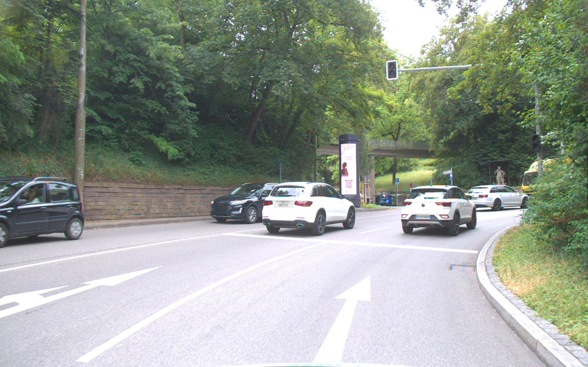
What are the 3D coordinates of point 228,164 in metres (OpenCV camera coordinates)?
(-4.08, -0.86, 28.72)

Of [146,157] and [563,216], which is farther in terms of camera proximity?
[146,157]

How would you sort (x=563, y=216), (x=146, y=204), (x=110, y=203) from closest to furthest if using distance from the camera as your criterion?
(x=563, y=216), (x=110, y=203), (x=146, y=204)

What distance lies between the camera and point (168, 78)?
23449 millimetres

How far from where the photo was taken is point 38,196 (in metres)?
12.5

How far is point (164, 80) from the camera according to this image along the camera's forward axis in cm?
2531

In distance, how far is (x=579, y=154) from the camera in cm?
748

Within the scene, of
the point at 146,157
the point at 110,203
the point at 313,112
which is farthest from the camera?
the point at 313,112

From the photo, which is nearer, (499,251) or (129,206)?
(499,251)

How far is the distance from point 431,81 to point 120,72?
49094mm

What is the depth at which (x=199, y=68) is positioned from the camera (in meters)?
24.2

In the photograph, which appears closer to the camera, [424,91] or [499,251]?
[499,251]

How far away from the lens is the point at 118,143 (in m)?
22.9

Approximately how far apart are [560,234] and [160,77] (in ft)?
66.6

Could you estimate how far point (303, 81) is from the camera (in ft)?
79.0

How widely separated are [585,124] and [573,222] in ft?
4.13

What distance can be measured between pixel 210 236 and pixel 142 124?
36.8 feet

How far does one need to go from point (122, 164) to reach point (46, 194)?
10361 millimetres

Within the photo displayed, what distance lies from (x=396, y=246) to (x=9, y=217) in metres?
9.25

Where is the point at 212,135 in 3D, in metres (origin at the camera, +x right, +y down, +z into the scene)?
(-5.21, -2.56, 29.63)

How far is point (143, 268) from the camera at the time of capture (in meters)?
8.78

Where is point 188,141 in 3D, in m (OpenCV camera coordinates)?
(-5.73, -1.96, 25.77)

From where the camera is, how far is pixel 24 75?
20.8m
